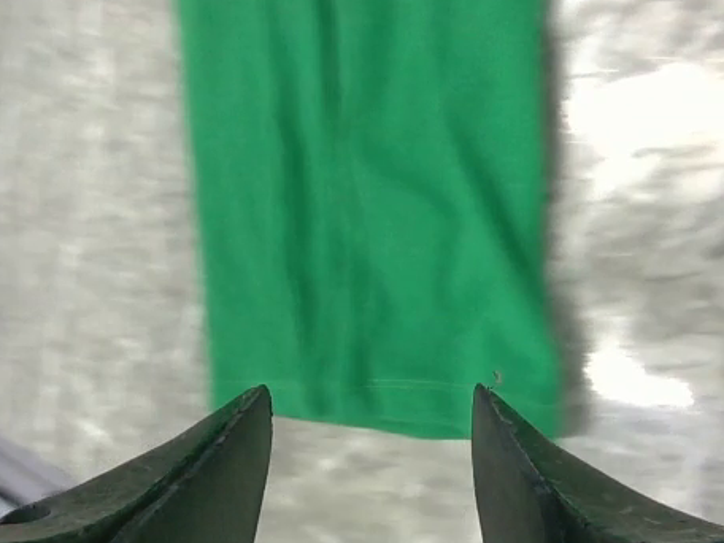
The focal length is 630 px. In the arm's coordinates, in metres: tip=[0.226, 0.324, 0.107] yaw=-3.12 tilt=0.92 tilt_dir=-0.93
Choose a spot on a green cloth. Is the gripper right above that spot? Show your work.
Green cloth: at (365, 84)
Where the gripper would land: (532, 346)
Gap right in the picture ≈ -0.072 m
Gap up in the picture ≈ 0.096 m
Picture right, in the arm's axes = (cos(yaw), sin(yaw)) = (cos(-3.12), sin(-3.12)) = (-1.000, -0.022)
Picture up, in the arm's axes = (-sin(yaw), cos(yaw)) = (0.022, -1.000)
Move = gap right * picture right + gap up * picture up = -0.072 * (-1.000, -0.022) + 0.096 * (0.022, -1.000) = (0.074, -0.094) m
Goal = tip + move = (0.226, 0.324) + (0.074, -0.094) = (0.300, 0.230) m
Length of the move = sqrt(0.074^2 + (-0.094)^2) = 0.120 m
Lined up (within 0.02 m)? 0.120 >= 0.02, so no
